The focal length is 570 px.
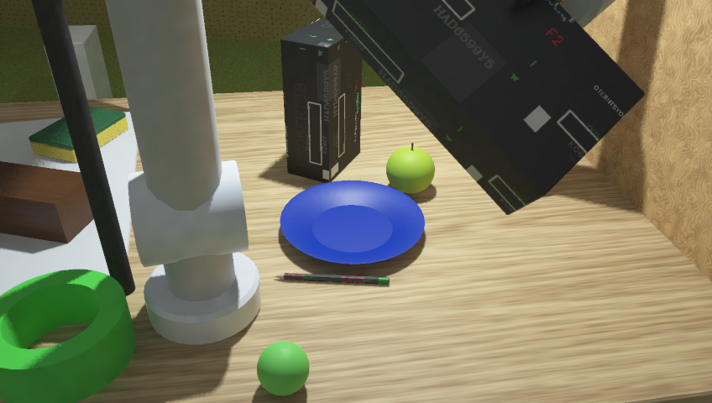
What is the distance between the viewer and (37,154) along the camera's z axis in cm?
78.5

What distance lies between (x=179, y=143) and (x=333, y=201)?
0.990 ft

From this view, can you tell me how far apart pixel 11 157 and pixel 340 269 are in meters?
0.502

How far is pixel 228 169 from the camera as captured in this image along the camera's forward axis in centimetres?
47.9

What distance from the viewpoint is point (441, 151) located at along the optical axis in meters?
0.828

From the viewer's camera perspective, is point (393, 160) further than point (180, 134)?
Yes

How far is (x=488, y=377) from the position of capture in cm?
49.0

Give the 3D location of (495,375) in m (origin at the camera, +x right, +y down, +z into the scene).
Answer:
(0.120, 0.150, 0.492)

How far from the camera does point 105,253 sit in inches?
21.14

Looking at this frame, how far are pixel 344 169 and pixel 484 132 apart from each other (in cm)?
50.8

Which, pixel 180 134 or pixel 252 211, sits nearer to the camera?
pixel 180 134

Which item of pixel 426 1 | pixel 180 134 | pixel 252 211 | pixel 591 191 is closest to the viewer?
pixel 426 1

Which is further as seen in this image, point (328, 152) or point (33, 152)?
point (33, 152)

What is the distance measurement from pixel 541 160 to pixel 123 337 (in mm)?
376

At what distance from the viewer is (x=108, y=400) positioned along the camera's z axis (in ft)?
1.521

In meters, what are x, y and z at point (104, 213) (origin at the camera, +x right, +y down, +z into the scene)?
(-0.225, 0.011, 0.511)

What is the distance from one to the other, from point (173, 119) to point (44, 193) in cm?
29.0

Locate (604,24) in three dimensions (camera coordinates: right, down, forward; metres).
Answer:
(0.326, -0.232, 0.753)

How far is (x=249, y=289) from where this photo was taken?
52.5cm

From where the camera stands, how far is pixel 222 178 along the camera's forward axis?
0.471m

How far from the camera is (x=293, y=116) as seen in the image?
2.350 feet

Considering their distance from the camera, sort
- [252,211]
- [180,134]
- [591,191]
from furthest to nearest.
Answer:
[591,191], [252,211], [180,134]

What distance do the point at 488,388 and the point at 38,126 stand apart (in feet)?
2.454
